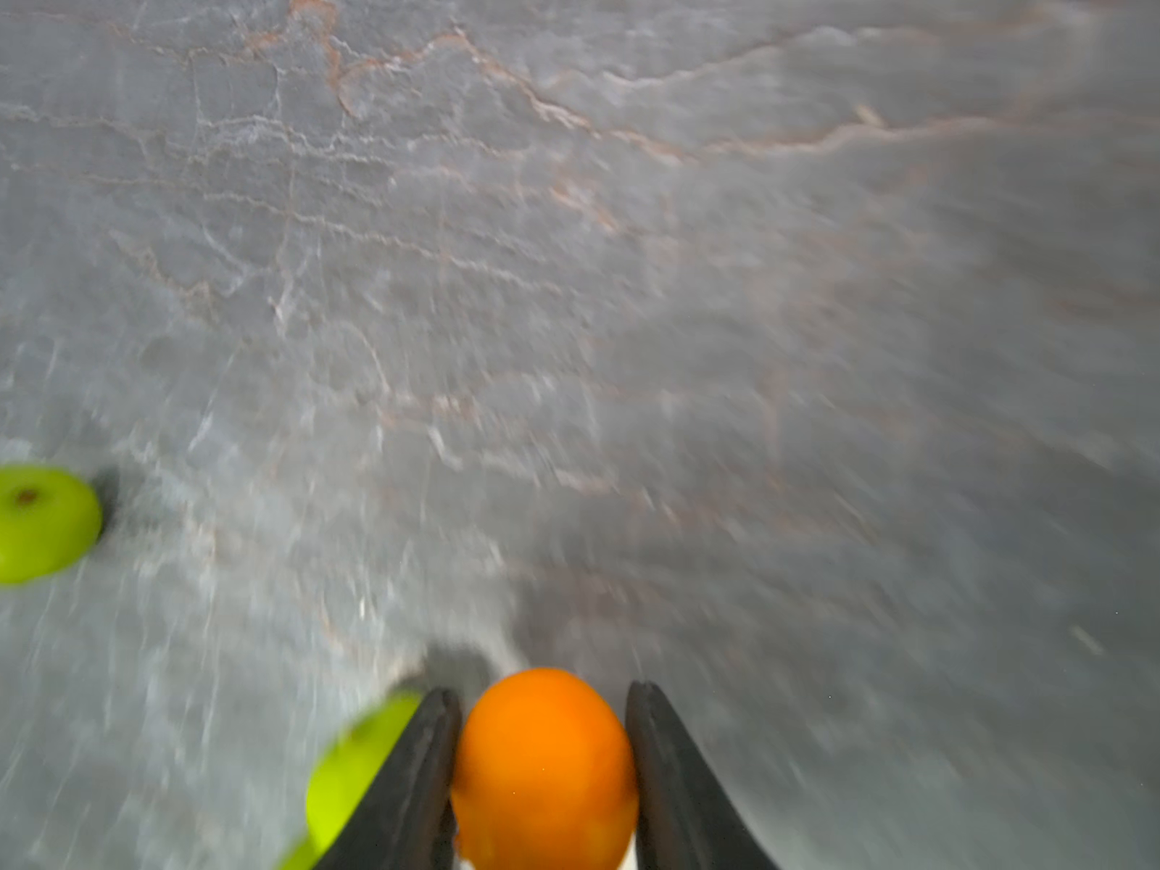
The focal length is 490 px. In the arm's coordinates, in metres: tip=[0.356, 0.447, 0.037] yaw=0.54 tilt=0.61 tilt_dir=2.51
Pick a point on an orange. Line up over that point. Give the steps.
Orange: pixel (542, 769)
Where the gripper would land: (535, 710)
Error right in the image ~ 0.007 m
Error up in the image ~ 0.002 m
Image right, in the arm's axes = (cos(yaw), sin(yaw)) = (cos(0.54), sin(0.54)) = (0.858, 0.514)
Image up, in the arm's axes = (-sin(yaw), cos(yaw)) = (-0.514, 0.858)
Move = error right * image right + error up * image up = 0.007 * (0.858, 0.514) + 0.002 * (-0.514, 0.858) = (0.005, 0.005) m
Target = tip + move = (0.356, 0.447) + (0.005, 0.005) = (0.361, 0.452) m
Length of the move = sqrt(0.005**2 + 0.005**2) = 0.007 m
Lined up to begin with (within 0.02 m)? 0.007 < 0.02, so yes
